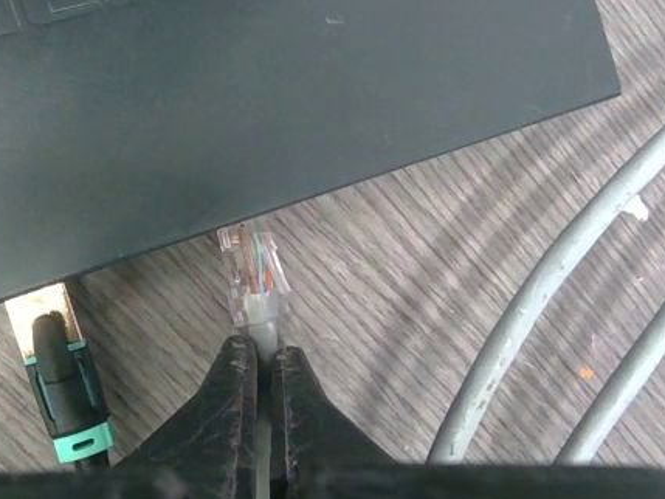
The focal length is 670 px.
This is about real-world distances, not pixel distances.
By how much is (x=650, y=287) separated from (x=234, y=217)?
0.120 meters

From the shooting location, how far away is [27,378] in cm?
13.6

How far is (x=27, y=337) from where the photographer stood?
4.91 inches

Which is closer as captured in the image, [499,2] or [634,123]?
[499,2]

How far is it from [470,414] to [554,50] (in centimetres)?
7.9

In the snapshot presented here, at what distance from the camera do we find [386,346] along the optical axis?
0.530 feet

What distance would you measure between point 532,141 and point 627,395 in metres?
0.066

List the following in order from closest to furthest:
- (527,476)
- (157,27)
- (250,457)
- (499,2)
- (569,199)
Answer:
(527,476) < (250,457) < (157,27) < (499,2) < (569,199)

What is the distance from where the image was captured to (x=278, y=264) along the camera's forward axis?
140 millimetres

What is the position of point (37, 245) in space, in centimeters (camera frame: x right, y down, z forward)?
(-5.2, -0.1, 11.4)

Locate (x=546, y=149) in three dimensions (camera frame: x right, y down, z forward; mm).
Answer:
(54, -25, 177)

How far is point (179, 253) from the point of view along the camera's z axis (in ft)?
0.481

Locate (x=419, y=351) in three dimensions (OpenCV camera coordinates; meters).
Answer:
(0.021, 0.025, 0.164)

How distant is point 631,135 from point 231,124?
11.4cm

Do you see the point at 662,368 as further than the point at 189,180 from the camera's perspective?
Yes

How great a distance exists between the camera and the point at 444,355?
16.6 cm

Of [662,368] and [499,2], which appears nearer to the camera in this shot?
[499,2]

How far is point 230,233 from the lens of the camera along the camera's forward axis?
0.453 feet

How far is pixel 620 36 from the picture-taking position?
0.607 feet

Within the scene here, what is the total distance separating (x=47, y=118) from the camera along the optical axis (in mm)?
116

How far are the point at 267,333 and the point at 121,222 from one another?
0.037 m

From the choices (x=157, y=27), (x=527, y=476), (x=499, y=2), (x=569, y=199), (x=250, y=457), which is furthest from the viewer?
(x=569, y=199)

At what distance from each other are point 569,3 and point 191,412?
11.7cm
